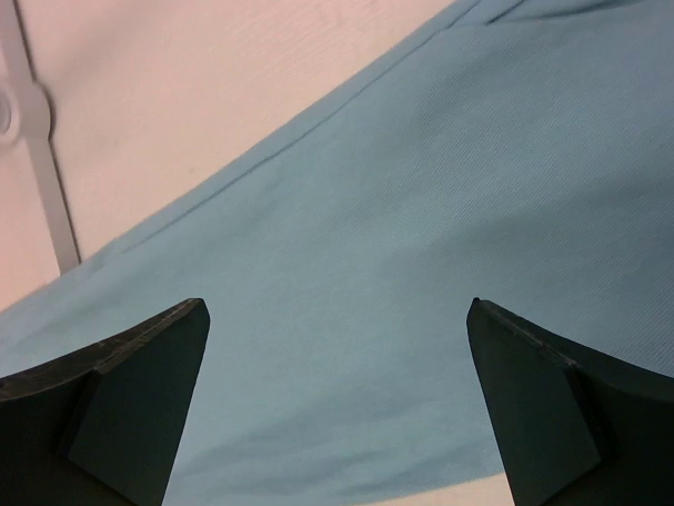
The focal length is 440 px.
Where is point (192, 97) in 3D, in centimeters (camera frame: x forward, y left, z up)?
(31.2, 10.4, 11.2)

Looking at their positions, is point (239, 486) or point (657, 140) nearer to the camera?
point (657, 140)

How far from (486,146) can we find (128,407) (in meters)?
0.206

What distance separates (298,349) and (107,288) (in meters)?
0.190

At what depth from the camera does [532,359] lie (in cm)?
9.8

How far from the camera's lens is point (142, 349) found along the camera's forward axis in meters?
0.102

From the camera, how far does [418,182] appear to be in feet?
0.819

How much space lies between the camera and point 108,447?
0.287 ft

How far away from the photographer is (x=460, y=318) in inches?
9.85

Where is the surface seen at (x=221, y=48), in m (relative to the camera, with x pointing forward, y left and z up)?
(0.296, 0.079, 0.140)

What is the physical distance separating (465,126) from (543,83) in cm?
4.2

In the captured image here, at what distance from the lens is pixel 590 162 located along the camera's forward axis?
0.698 ft

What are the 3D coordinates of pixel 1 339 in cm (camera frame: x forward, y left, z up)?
(46.6, 36.2, -9.4)

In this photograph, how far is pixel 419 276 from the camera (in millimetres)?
257

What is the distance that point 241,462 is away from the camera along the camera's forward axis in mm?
340

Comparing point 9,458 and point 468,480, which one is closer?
point 9,458

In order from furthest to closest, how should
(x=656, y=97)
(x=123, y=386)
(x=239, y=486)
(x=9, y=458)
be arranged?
(x=239, y=486)
(x=656, y=97)
(x=123, y=386)
(x=9, y=458)

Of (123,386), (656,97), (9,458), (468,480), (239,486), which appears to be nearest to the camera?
(9,458)

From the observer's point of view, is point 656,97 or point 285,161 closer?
point 656,97

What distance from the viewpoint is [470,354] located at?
0.822ft

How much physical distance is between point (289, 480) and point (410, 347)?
0.148 meters

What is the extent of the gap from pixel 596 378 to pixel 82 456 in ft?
0.307

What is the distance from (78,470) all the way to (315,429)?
0.244 metres
